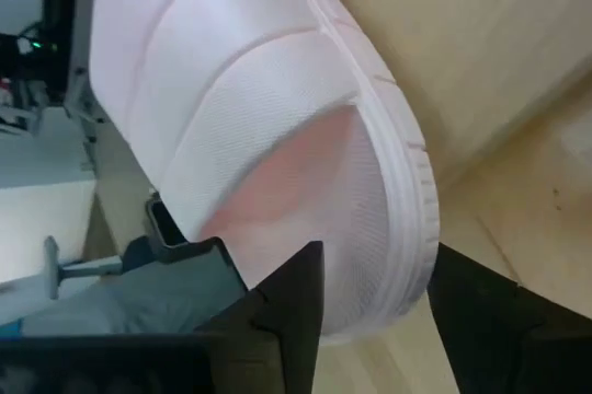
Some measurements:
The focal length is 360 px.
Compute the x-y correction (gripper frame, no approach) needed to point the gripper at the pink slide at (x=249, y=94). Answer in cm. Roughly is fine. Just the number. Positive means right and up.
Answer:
(-4, 5)
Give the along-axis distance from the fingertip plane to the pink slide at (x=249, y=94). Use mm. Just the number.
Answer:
8
